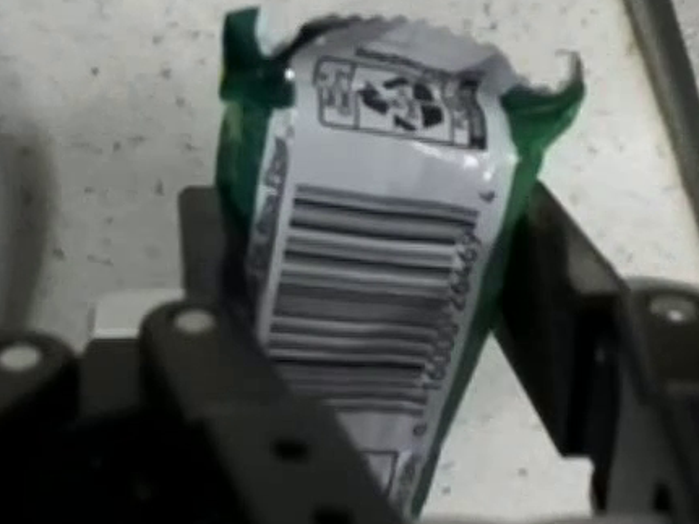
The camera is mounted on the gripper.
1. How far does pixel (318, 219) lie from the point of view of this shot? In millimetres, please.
152 millimetres.
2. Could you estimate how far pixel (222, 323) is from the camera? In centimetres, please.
12.8 centimetres.
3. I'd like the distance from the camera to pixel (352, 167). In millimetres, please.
149 millimetres.
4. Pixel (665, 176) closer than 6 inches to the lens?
No.
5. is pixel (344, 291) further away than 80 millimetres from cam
Yes.
